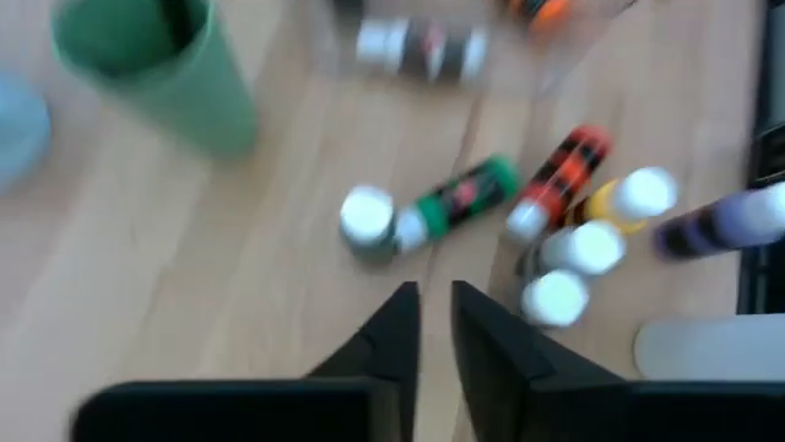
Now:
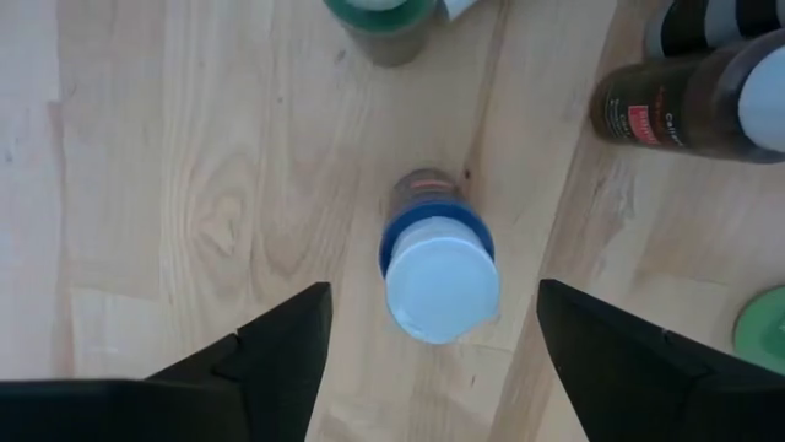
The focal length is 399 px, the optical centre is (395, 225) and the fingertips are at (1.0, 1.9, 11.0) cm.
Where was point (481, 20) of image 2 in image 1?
[420, 253]
